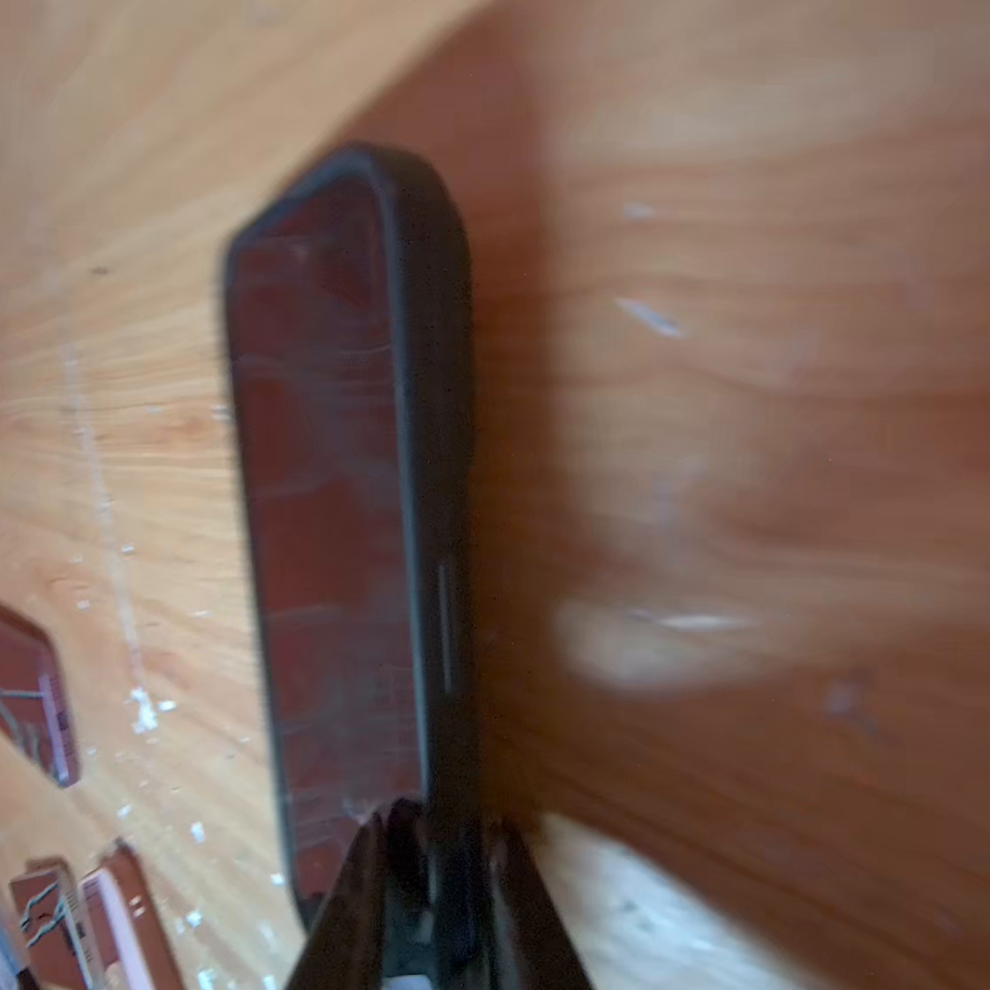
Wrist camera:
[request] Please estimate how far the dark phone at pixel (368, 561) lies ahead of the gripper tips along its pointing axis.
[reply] Around 2.3 centimeters to go.
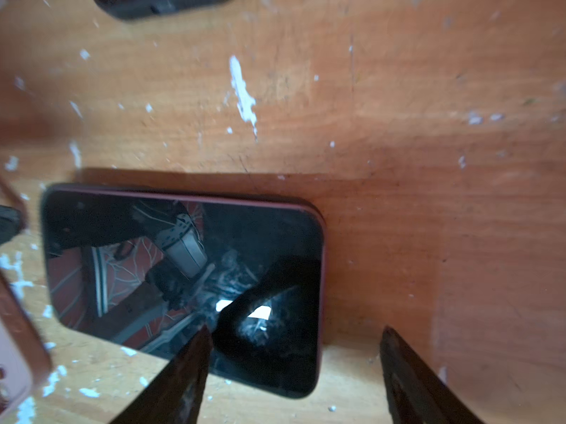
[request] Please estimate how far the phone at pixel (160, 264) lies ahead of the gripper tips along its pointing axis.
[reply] Around 2.5 centimeters to go.
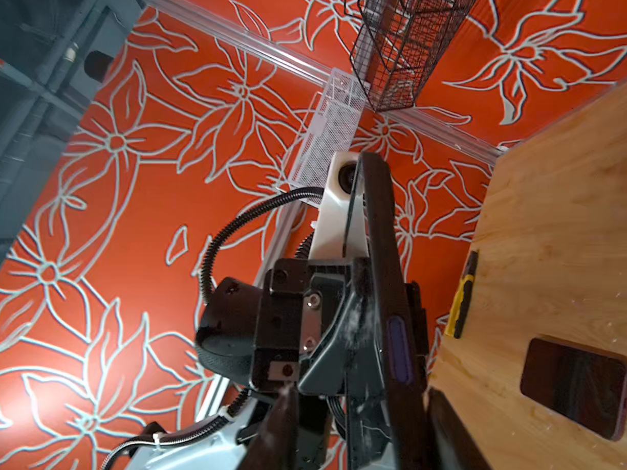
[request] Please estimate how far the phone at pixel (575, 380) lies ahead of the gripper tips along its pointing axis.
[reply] Around 19.7 centimeters to go.
